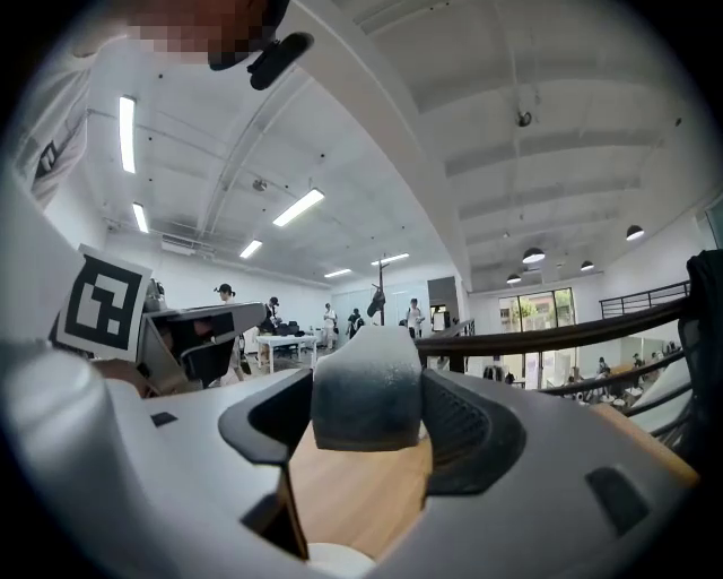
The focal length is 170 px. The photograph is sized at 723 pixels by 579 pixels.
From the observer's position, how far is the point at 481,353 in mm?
580

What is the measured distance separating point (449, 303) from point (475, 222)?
2.62 metres

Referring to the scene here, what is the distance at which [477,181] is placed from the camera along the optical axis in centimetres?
283.7

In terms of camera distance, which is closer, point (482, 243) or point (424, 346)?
point (424, 346)

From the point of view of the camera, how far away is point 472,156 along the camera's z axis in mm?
2309

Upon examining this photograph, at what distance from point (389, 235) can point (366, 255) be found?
159.1 centimetres

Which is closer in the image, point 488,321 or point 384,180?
point 384,180

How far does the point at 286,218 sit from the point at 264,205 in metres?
1.37

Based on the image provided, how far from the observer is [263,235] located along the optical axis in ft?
15.13

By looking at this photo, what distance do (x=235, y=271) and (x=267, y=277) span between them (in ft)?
3.77

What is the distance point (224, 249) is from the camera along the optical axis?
4144 millimetres

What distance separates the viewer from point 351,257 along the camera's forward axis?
6713mm

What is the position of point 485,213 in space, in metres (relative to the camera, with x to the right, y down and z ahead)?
(3.105, -1.910, 3.705)

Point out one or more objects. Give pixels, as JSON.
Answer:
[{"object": "round white plate", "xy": [327, 561]}]

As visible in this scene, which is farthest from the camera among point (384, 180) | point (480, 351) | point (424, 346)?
point (384, 180)

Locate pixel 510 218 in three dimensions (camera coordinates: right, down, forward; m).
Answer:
(4.002, -1.882, 3.712)

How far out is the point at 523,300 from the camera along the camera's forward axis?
224.55 inches

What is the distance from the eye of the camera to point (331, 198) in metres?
3.48
